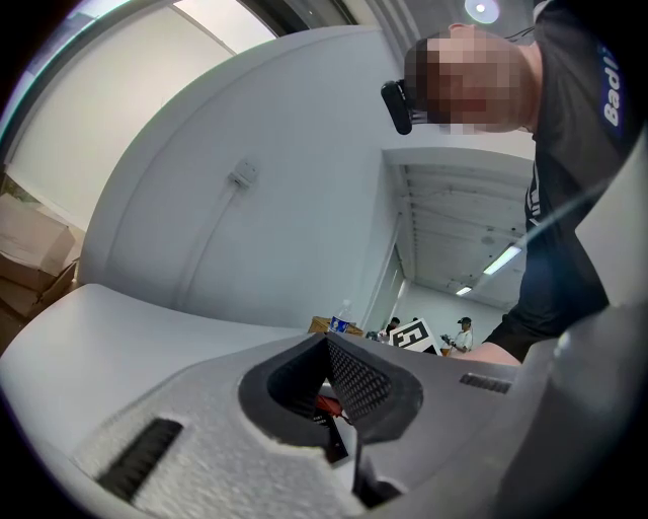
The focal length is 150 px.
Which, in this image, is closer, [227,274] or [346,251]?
[227,274]

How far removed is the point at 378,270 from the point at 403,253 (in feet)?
6.02

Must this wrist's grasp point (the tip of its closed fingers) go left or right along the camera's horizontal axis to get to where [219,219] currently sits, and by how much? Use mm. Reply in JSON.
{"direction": "left", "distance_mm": 367}

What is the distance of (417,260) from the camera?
3651 millimetres

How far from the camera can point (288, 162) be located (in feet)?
1.98

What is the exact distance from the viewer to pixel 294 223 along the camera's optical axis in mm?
718

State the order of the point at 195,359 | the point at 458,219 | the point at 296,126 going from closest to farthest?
the point at 195,359 → the point at 296,126 → the point at 458,219

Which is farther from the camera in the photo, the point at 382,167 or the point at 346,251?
the point at 382,167

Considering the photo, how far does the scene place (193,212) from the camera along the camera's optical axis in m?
0.39

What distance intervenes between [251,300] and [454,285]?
4.93 meters

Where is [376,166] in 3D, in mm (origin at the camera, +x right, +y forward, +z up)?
(483, 1249, 851)

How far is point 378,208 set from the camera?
1473 mm

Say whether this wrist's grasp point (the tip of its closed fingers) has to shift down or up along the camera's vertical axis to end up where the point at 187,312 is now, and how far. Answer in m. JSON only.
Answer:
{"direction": "down", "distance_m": 0.138}

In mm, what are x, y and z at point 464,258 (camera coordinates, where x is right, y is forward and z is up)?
(2930, 2533, -4)

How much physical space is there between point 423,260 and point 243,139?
4.19 meters

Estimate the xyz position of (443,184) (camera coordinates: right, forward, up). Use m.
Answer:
(1.486, 1.497, 0.914)

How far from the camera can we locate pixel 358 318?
1782mm

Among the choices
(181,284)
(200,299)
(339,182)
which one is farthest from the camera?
(339,182)

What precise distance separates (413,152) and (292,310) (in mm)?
1653

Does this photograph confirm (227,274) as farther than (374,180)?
No

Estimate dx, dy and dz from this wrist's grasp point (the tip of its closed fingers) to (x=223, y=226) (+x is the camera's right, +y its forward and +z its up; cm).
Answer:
(-36.0, 36.4, 16.6)

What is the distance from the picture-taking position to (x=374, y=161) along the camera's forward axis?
1207mm

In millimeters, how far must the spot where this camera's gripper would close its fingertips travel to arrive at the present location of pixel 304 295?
816

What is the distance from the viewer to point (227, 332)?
0.39 m

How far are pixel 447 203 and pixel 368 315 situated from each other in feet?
6.23

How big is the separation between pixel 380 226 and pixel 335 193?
0.91 meters

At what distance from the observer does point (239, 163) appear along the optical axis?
1.471 ft
